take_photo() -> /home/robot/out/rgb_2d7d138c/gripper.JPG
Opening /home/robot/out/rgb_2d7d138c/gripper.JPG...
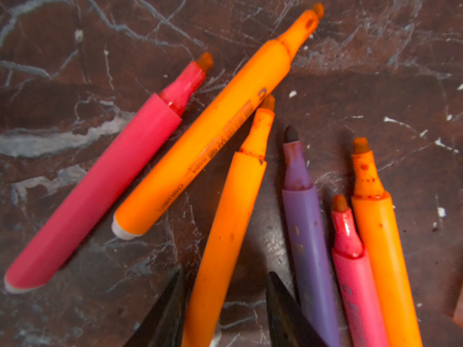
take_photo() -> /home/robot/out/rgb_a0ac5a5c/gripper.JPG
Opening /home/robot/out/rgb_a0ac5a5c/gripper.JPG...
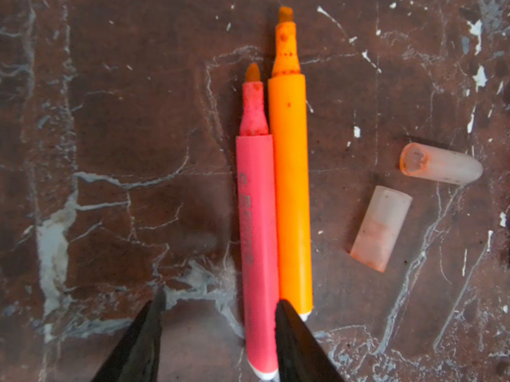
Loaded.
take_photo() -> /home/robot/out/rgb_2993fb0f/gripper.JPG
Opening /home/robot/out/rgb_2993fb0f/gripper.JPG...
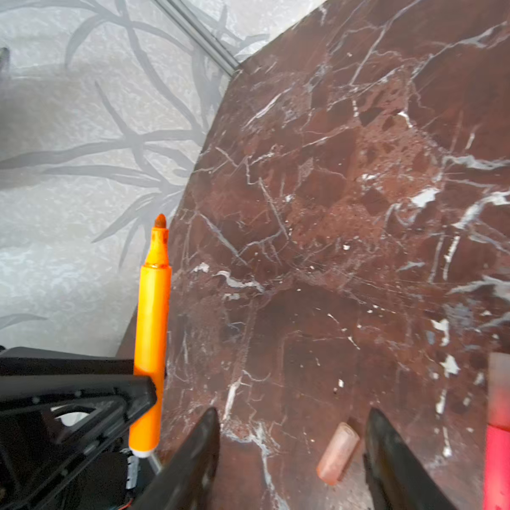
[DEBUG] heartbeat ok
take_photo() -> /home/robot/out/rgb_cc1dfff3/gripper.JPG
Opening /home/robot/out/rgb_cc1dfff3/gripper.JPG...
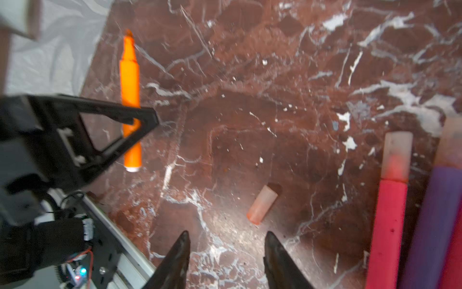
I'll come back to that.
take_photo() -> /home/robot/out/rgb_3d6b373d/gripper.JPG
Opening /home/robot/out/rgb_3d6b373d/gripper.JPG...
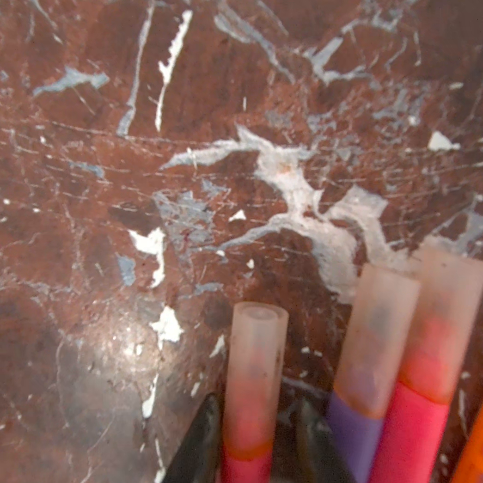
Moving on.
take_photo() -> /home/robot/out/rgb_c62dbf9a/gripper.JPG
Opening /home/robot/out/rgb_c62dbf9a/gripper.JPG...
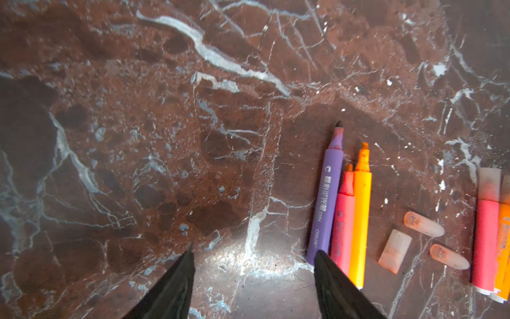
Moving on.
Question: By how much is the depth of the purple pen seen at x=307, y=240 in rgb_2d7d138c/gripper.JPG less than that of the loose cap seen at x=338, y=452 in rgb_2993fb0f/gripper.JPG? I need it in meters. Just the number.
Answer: 0.118

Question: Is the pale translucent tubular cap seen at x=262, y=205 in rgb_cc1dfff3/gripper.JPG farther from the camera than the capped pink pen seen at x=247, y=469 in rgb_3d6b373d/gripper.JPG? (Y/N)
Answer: Y.

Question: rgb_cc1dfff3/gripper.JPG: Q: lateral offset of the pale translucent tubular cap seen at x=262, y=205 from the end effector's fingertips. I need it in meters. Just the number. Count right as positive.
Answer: +0.039

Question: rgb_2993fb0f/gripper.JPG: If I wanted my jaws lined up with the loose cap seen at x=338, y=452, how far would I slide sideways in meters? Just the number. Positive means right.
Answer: +0.037

